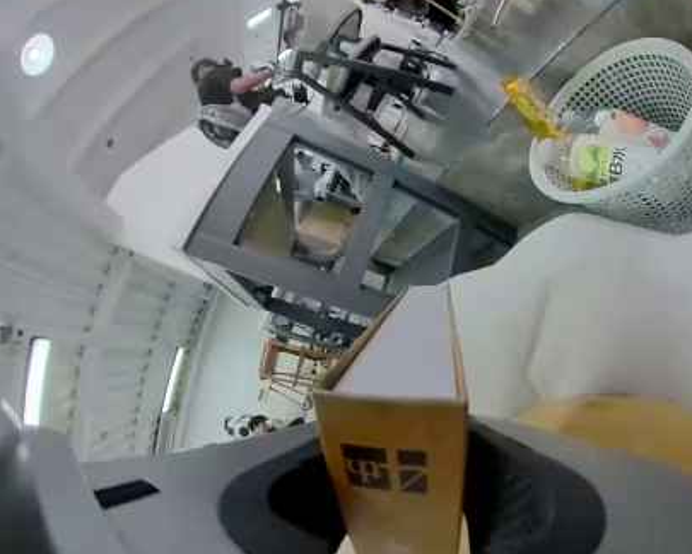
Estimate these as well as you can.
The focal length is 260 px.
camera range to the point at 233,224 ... 616 mm
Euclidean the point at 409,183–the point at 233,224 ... 477 mm
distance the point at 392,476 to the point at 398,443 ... 12 mm
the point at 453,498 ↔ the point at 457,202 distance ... 788 mm
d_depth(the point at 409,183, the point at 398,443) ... 650 mm
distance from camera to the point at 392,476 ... 59 mm
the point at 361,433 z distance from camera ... 60 mm
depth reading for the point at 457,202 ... 719 mm
